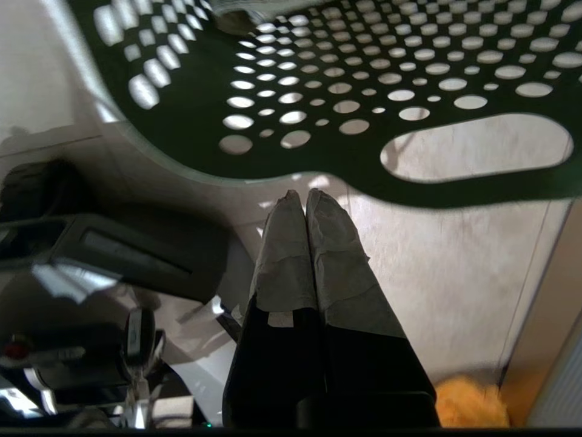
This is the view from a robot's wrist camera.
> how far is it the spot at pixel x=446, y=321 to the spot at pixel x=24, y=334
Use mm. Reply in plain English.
The direct distance between the spot at pixel x=446, y=321 and the spot at pixel x=24, y=334 works out to 756 mm.
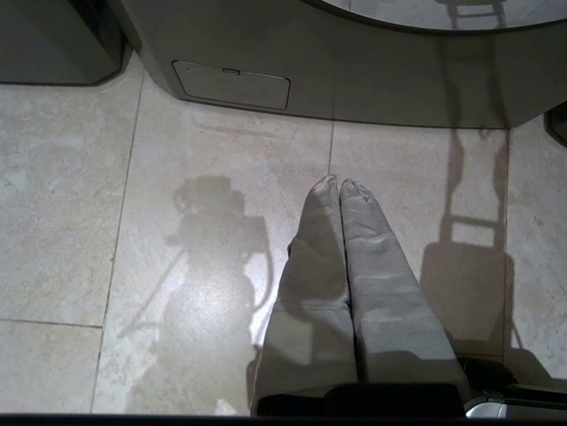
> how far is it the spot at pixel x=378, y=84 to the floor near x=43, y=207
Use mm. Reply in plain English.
The direct distance between the spot at pixel x=378, y=84 and the floor near x=43, y=207 works out to 551 mm.
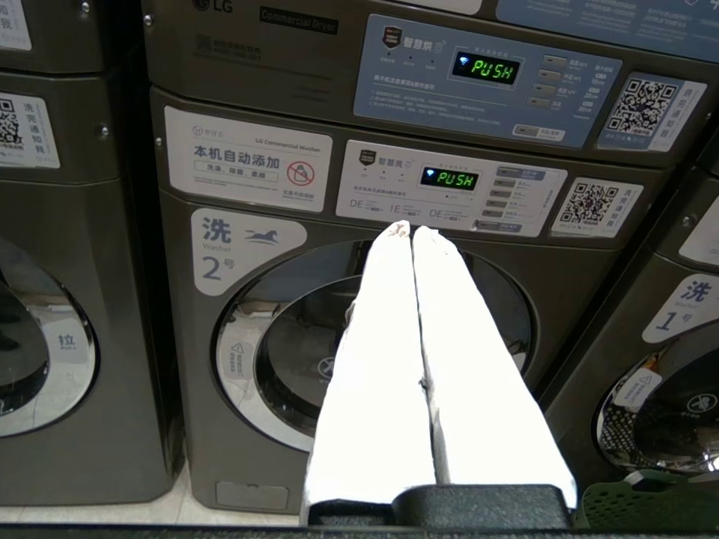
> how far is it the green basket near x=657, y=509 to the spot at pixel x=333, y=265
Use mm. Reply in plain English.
The direct distance between the green basket near x=657, y=509 and the spot at pixel x=333, y=265 works out to 996 mm.
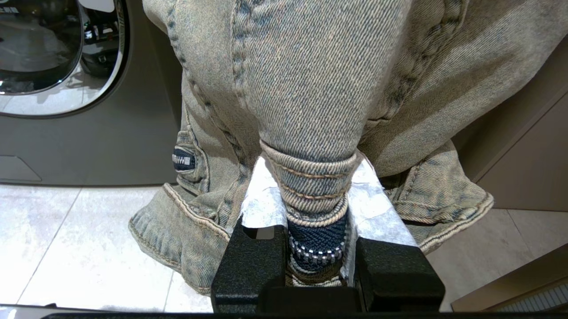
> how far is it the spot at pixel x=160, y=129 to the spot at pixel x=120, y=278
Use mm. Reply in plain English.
The direct distance between the spot at pixel x=160, y=129 and the spot at pixel x=120, y=278 works out to 379 mm.
